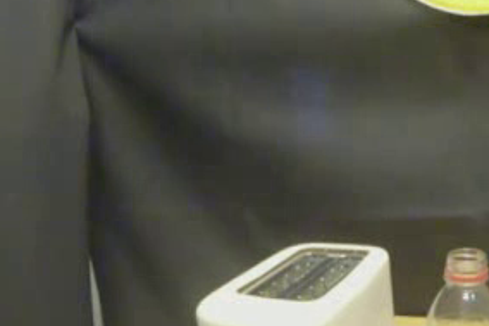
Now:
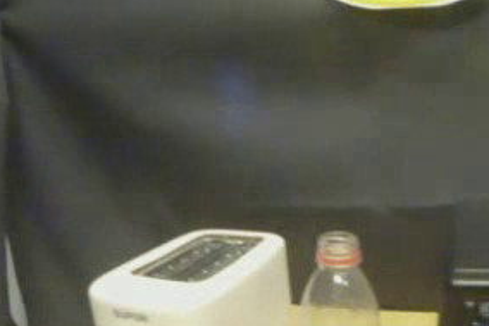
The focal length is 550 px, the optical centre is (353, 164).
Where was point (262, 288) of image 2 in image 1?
[370, 303]
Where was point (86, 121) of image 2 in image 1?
[173, 133]
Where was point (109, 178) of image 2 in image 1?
[202, 193]
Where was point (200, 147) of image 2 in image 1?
[294, 158]
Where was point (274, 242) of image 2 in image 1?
[379, 255]
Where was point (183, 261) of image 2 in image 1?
[286, 277]
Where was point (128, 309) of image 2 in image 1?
out of view
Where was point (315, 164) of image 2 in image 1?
[414, 174]
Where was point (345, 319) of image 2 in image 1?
out of view
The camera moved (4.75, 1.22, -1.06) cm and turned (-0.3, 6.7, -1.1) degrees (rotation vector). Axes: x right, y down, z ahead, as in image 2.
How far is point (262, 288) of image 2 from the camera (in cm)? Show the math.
In image 1: (370, 303)
Lens distortion: too large to triangulate
Estimated depth: about 54.7 cm
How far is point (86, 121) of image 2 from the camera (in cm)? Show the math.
In image 1: (173, 133)
Lens distortion: too large to triangulate
Estimated depth: about 81.1 cm
